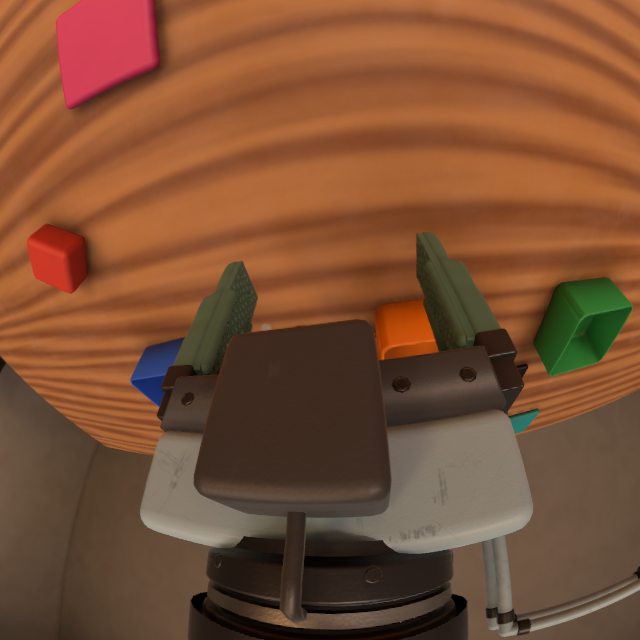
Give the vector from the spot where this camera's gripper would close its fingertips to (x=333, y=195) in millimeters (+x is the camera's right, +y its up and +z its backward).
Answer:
(3, 53, -21)

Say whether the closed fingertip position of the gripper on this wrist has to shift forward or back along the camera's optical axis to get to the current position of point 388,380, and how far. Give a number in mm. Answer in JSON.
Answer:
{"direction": "back", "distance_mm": 86}

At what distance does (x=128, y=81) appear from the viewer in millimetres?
109

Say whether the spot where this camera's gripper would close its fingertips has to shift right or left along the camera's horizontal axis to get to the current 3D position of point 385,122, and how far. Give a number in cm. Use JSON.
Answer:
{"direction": "right", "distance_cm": 3.3}

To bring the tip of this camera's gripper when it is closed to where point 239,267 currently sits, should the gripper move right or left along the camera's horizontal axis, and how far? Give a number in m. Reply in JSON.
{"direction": "left", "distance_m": 0.050}

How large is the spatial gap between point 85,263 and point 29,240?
6.5 centimetres

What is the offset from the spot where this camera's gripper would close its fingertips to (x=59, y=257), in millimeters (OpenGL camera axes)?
(-225, 23, -9)

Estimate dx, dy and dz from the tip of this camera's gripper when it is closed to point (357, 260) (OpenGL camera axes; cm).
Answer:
(2.2, 1.5, -5.6)

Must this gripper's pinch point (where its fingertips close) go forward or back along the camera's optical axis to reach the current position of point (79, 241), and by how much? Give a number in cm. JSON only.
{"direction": "forward", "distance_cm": 2.6}

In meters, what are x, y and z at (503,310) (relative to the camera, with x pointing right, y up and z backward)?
(0.180, 0.009, -0.241)

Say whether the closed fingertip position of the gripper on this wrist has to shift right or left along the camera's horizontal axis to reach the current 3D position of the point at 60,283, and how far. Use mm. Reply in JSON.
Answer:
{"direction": "left", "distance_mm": 244}

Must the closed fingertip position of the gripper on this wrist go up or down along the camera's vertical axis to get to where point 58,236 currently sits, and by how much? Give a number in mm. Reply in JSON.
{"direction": "up", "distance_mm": 44}

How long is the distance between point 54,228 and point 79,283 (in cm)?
6.0

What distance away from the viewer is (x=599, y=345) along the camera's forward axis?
0.224 m

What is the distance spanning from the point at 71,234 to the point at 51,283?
0.052m

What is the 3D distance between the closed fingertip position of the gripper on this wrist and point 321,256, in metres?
0.057

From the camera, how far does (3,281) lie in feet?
0.712

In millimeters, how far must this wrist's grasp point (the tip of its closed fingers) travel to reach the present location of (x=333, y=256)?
57

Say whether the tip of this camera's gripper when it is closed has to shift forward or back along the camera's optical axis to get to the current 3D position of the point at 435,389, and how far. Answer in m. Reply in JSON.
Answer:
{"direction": "back", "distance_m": 0.091}

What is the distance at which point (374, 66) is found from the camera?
116 millimetres
